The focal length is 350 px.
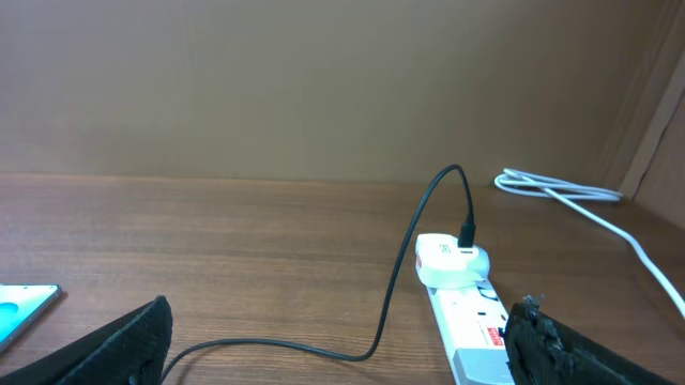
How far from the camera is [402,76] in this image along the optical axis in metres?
0.568

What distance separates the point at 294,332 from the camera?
324 millimetres

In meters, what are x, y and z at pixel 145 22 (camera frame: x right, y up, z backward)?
(-0.296, 0.257, -0.524)

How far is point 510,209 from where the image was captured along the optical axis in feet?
1.874

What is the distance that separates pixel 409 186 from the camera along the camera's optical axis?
2.078 ft

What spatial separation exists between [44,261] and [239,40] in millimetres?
394

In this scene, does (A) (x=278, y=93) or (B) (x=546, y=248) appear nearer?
(B) (x=546, y=248)

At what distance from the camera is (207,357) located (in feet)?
0.968

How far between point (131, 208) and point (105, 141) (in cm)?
16.7

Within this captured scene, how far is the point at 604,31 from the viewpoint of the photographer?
1.787 ft

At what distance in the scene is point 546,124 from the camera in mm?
610

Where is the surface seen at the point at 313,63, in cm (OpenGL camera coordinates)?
(-4.2, 20.5, -55.5)

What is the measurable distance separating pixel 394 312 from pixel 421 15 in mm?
436

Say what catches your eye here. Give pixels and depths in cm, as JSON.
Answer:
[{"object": "socket", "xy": [471, 316], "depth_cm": 31.7}]

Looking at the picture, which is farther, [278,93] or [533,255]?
[278,93]

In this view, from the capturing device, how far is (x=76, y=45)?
536 millimetres

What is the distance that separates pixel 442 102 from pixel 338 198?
24.0 cm

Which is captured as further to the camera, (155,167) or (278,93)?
(155,167)
